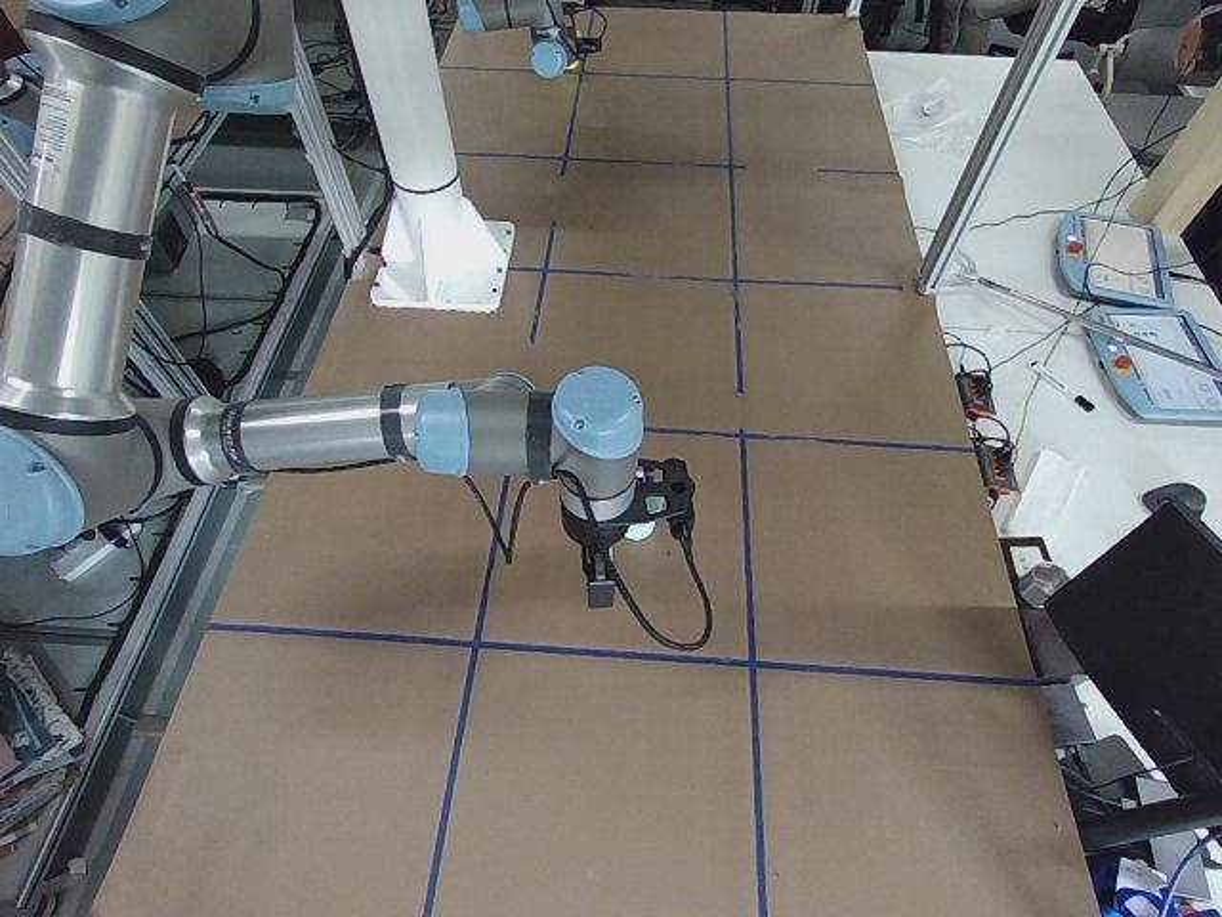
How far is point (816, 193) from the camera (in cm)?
164.2
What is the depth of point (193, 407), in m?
0.718
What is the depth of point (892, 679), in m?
0.996
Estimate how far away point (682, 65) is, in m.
1.979
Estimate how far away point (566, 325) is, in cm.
139.5
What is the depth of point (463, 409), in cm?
59.2
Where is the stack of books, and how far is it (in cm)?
(39, 740), 152.2 cm
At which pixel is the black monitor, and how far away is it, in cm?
(1148, 618), 82.2 cm
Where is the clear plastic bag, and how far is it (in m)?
(927, 117), 1.960 m
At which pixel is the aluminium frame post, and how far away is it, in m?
(1049, 33), 1.016 m
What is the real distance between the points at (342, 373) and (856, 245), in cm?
109.5
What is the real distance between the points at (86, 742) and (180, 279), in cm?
159.1
